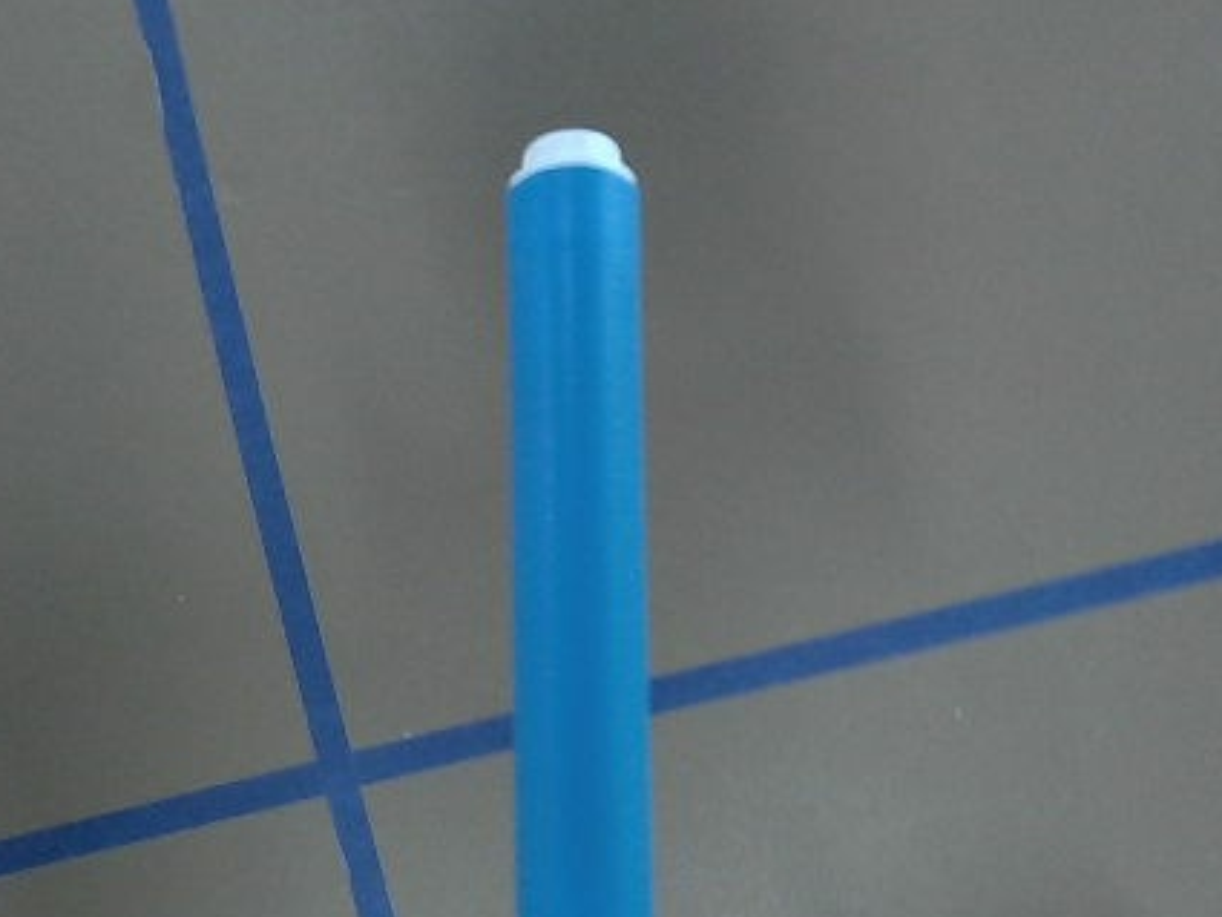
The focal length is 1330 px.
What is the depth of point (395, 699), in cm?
37.5
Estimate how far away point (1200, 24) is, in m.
0.354
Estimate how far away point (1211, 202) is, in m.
0.353
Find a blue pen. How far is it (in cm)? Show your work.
Location: (573, 202)
Edge pixels: (520, 649), (646, 647)
Size in pixels = √((646 − 520)² + (649 − 647)²) = 126 px
Physical size ≈ 1.3 cm
Depth = focal length × physical size ÷ size in pixels = 1330 × 1.3 ÷ 126 = 13.7 cm
